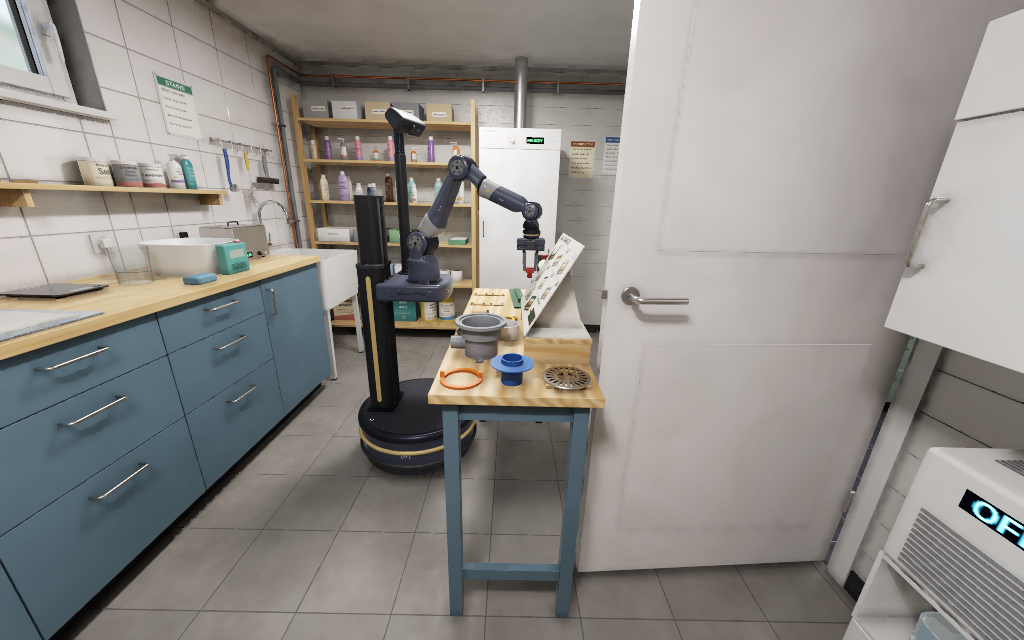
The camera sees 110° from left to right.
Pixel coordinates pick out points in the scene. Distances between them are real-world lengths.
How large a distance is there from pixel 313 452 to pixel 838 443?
2.21 meters

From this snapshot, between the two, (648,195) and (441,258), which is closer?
(648,195)

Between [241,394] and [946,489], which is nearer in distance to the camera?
[946,489]

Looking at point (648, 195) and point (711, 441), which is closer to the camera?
point (648, 195)

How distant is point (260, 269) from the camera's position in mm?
1811

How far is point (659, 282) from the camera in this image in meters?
0.97

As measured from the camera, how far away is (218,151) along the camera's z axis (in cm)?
223.3

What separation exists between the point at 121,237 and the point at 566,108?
3.04m

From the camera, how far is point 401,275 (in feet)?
5.80

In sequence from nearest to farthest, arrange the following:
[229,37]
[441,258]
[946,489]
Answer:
1. [946,489]
2. [229,37]
3. [441,258]

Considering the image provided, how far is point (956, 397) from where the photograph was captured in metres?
0.97

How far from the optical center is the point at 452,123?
2881 millimetres

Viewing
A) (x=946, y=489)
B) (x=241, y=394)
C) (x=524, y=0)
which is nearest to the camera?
(x=946, y=489)

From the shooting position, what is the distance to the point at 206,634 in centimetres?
108.9

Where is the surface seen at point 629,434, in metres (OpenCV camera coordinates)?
(0.360, 0.350, 1.117)

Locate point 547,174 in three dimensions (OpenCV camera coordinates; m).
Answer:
(0.266, -1.089, 2.733)

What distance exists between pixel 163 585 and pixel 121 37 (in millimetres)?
2310

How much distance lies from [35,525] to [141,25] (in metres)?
2.18

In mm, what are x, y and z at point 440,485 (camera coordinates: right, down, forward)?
(-329, 762, 1681)

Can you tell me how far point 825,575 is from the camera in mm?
1314

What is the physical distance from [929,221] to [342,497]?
6.748 feet

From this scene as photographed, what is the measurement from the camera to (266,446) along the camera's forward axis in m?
1.91

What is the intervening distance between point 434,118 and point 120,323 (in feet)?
8.21
